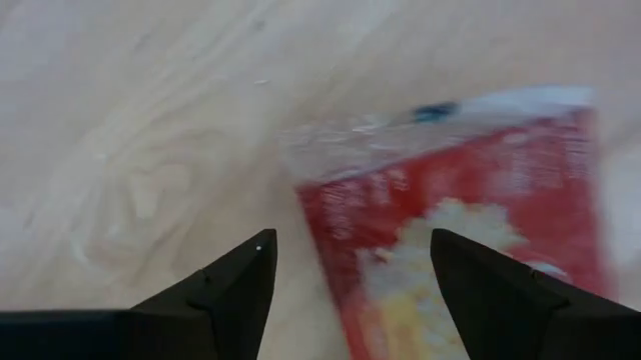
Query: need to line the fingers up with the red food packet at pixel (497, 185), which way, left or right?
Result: right
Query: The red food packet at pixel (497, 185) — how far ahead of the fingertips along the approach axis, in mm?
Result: 14
